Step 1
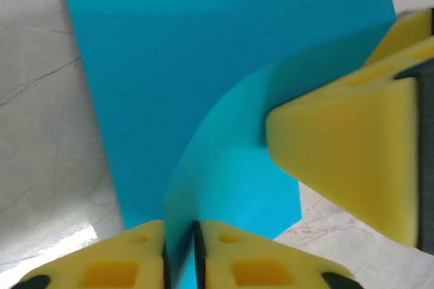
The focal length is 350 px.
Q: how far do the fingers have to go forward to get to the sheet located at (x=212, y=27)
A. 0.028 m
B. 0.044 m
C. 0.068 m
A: C
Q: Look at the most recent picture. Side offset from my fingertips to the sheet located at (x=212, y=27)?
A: right 0.012 m
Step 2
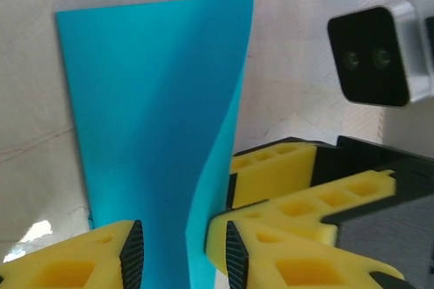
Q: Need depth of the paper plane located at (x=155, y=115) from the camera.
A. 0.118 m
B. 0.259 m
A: A
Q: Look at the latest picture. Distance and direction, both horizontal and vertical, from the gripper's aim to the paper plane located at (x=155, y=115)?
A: left 0.009 m and up 0.018 m
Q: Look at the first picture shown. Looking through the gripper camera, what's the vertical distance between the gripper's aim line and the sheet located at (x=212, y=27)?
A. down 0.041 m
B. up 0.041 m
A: B
